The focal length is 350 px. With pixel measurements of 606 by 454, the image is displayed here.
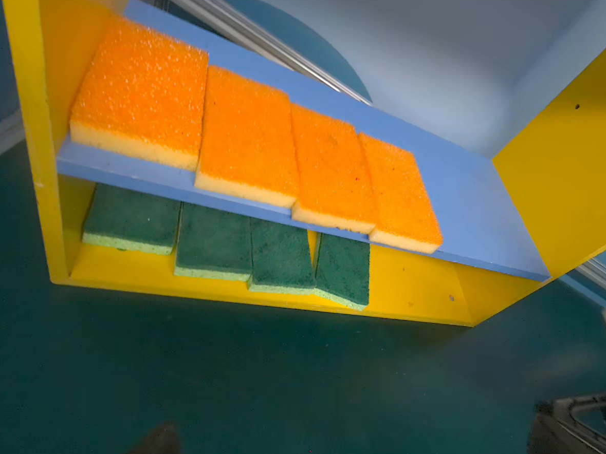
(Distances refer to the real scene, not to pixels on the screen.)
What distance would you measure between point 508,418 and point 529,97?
1.470ft

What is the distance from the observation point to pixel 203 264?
1.132 ft

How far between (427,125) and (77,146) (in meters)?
0.514

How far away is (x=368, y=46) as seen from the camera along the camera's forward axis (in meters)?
0.530

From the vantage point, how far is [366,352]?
0.396 meters

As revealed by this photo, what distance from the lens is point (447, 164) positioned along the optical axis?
42.9 centimetres

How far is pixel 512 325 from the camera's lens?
0.528 m

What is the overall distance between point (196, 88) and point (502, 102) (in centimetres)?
48.1

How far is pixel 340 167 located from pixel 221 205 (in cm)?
10.3

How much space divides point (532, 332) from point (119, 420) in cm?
59.1

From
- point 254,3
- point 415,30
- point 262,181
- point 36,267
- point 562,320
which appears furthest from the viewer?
point 562,320

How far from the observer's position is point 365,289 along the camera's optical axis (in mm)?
402

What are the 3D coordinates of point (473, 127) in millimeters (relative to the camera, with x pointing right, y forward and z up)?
(295, 563, 159)

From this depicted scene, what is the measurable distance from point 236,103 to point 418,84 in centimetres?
37.3

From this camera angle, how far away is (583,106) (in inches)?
15.09

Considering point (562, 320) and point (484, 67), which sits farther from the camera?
point (562, 320)

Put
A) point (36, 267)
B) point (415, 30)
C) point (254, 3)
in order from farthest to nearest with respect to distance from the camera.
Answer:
point (254, 3)
point (415, 30)
point (36, 267)

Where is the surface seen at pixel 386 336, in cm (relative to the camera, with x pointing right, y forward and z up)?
(10.6, 42.0, -12.9)

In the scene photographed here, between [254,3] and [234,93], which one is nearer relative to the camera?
[234,93]

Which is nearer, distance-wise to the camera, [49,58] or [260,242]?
[49,58]

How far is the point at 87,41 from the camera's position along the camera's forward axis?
9.25 inches

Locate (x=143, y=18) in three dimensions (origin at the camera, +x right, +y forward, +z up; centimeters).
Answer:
(-13.3, 32.4, 16.6)

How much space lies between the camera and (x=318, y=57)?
1.838 feet
